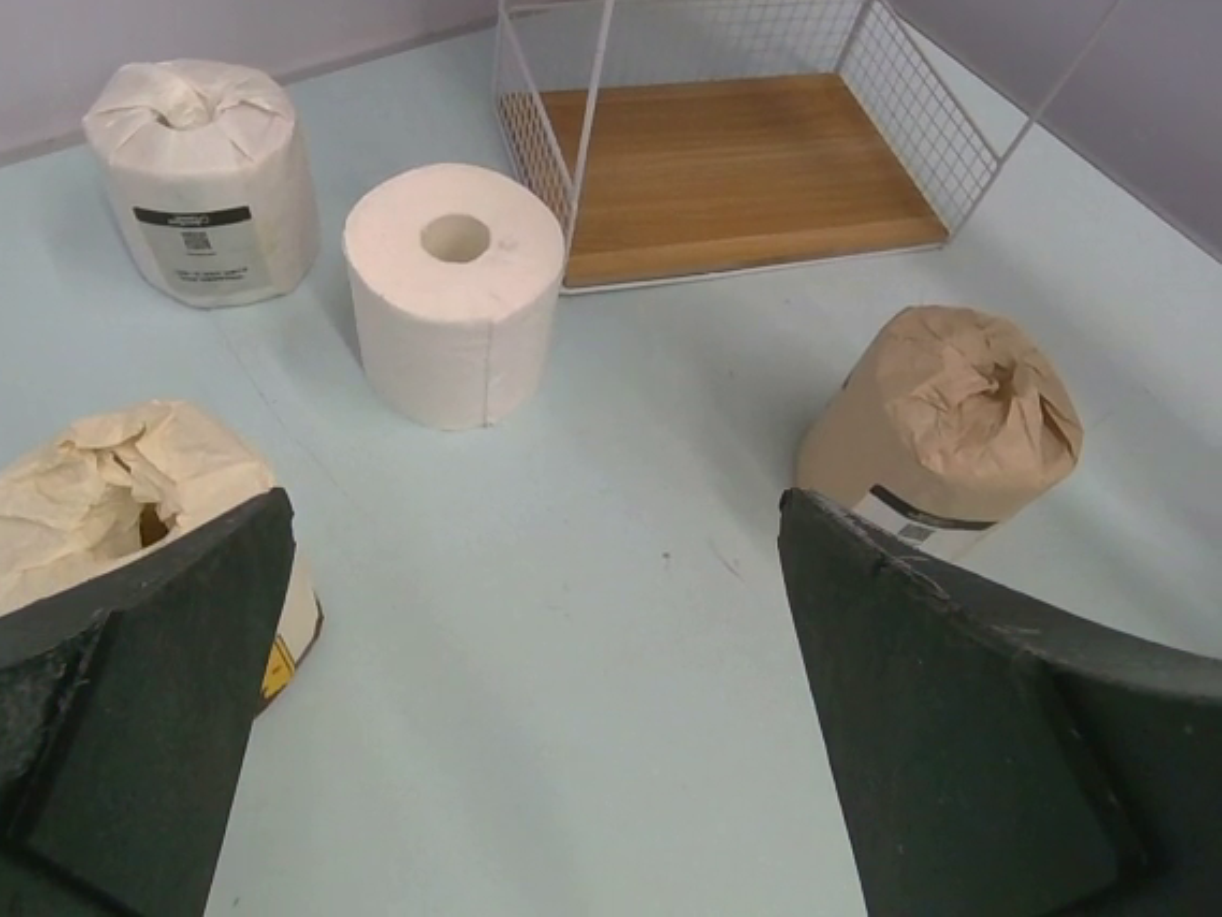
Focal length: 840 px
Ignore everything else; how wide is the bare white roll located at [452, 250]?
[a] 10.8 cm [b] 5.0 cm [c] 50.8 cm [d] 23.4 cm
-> a
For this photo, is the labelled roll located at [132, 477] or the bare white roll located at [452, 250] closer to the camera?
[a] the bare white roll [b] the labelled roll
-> b
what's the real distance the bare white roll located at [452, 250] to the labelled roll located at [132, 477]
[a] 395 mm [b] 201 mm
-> b
